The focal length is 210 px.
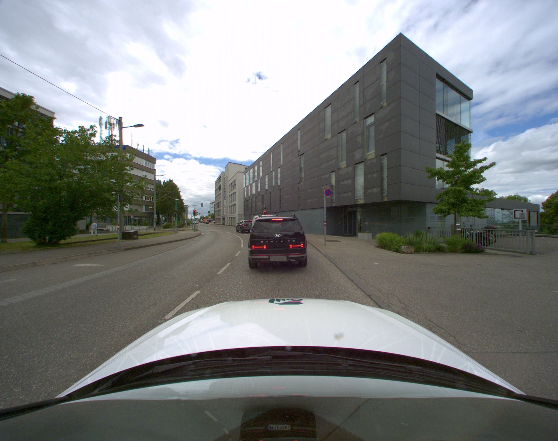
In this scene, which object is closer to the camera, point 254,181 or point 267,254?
point 267,254

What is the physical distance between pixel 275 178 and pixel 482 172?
979 inches

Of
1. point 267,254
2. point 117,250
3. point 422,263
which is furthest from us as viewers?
point 117,250

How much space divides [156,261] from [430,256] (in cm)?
1115

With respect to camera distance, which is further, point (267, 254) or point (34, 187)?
point (34, 187)

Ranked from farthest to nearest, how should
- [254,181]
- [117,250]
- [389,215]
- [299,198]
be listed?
[254,181] > [299,198] > [389,215] > [117,250]

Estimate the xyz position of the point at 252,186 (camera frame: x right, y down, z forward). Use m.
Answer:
(-6.40, -6.67, 43.58)

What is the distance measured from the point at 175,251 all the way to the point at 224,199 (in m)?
62.8

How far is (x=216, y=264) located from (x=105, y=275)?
3247 millimetres

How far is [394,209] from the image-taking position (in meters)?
17.1

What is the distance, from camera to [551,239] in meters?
16.0

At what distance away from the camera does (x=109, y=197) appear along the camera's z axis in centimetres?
1125

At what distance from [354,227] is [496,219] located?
593 inches

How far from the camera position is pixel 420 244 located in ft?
33.4

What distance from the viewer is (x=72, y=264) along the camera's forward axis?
779 cm

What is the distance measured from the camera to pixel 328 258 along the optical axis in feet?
26.3

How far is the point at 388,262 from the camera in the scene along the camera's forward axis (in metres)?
7.03

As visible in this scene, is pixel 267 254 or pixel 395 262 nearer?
pixel 267 254

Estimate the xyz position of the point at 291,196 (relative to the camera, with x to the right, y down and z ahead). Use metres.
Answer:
(1.16, -2.96, 26.93)

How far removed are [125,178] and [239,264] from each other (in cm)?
977

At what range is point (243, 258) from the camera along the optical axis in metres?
8.66

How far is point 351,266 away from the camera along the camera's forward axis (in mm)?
6550

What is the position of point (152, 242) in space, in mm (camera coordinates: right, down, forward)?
(-9159, 1632, 14725)
